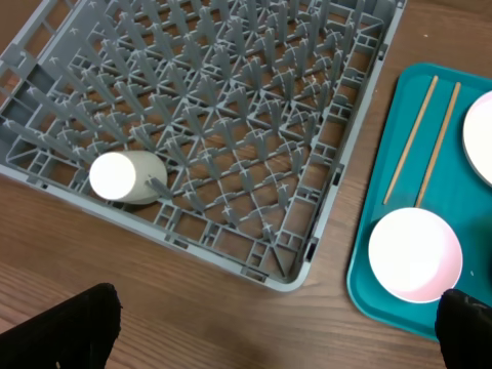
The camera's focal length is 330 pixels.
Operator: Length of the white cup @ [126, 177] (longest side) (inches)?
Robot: 3.8
